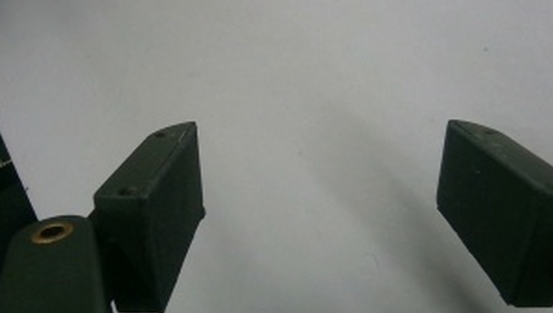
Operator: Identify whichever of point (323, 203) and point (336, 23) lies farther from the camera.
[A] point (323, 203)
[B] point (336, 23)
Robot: [B] point (336, 23)
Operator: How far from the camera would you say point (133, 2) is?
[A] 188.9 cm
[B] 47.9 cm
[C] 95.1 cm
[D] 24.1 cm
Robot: [D] 24.1 cm
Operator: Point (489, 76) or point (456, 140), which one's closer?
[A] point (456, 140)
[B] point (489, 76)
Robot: [A] point (456, 140)
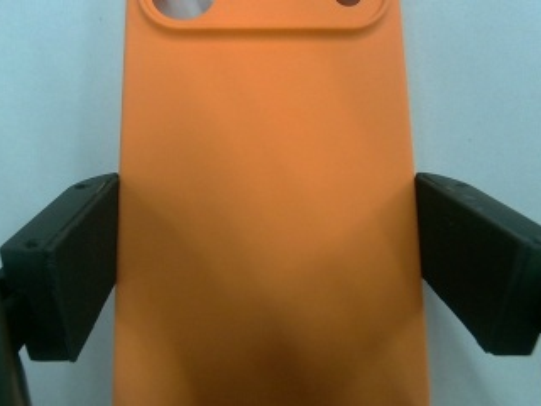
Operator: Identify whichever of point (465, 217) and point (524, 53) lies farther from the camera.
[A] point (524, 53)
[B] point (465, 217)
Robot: [A] point (524, 53)
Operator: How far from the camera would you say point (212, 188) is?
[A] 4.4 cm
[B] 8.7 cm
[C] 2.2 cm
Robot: [B] 8.7 cm
